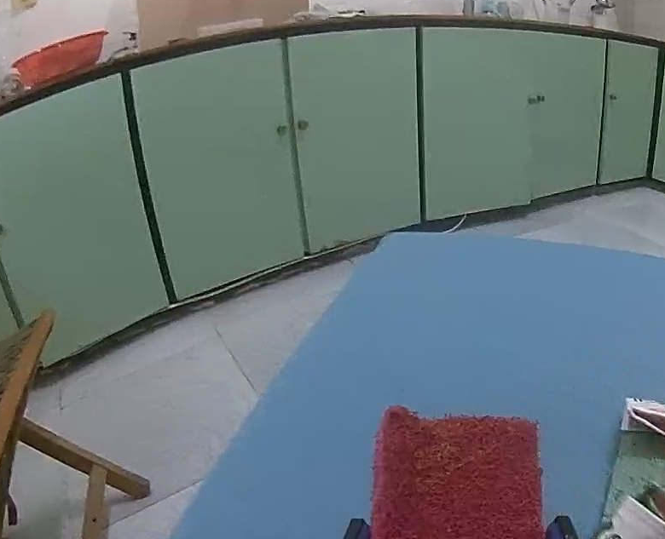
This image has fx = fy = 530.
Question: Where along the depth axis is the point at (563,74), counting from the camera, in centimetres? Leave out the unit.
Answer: 176.5

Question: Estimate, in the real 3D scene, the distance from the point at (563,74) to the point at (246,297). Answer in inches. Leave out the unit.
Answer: 54.6

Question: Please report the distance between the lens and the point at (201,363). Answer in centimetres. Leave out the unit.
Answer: 128.6

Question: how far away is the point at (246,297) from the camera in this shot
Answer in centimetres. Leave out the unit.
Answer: 157.3

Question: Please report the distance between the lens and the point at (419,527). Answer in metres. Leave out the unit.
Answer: 0.099

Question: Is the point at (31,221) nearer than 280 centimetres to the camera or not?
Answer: yep

